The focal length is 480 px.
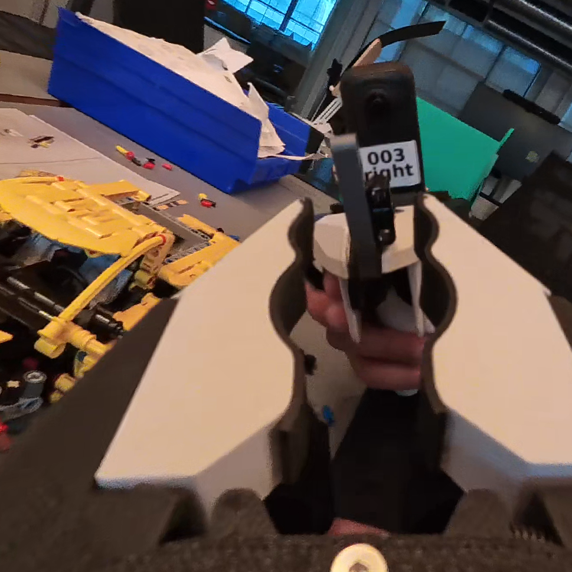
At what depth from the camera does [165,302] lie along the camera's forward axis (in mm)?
99

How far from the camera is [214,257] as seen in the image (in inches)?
12.76

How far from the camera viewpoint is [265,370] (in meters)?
0.082

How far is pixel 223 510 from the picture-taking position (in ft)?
0.210

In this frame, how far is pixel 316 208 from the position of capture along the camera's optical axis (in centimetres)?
74.4

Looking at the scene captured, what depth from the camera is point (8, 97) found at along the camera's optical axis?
0.562 metres

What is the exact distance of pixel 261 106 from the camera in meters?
0.590

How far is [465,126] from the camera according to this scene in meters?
1.345

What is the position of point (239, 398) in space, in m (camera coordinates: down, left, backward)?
(0.016, 0.006, -0.078)

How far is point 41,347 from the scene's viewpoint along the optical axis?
0.705ft

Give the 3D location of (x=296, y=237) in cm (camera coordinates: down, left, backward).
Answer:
(-1.3, -0.4, -11.6)
